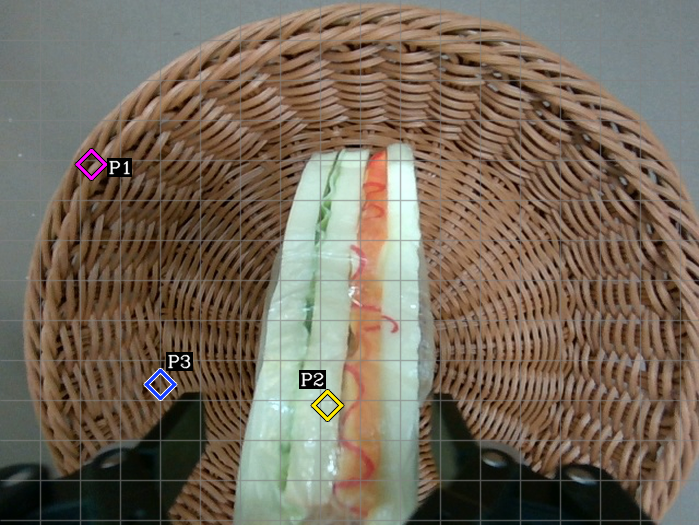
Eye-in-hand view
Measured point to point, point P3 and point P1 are 12 cm apart.
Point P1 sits 17 cm from the camera.
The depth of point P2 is 12 cm.
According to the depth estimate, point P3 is 23 cm from the camera.
